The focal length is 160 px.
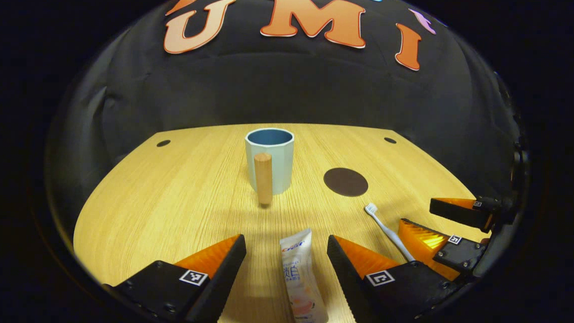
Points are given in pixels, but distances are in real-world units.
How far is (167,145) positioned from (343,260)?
0.569 metres

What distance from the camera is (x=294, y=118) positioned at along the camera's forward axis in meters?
0.564

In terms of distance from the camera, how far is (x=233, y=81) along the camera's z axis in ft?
1.473

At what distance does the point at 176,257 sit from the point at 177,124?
585mm

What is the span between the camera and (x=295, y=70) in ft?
1.441

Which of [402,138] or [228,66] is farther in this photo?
[402,138]

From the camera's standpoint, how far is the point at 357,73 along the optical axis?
43.0 cm

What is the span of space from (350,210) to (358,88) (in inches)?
18.78

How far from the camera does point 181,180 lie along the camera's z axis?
0.288 meters

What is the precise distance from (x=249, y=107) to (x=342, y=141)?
1.102 ft

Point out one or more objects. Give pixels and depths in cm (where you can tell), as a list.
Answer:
- toothpaste [301, 282]
- desktop [162, 197]: 23.8 cm
- cup [270, 158]: 19.7 cm

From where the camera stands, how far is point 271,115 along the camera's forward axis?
55.1 centimetres

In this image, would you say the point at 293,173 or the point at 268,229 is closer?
the point at 268,229

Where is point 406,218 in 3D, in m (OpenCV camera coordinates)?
(0.225, 0.116, 0.221)

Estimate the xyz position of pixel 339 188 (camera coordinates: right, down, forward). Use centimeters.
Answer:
(10.1, 5.8, 29.0)

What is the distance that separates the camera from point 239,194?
0.268 meters

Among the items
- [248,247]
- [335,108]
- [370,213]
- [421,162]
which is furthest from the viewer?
[335,108]

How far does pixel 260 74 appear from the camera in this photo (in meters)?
0.442
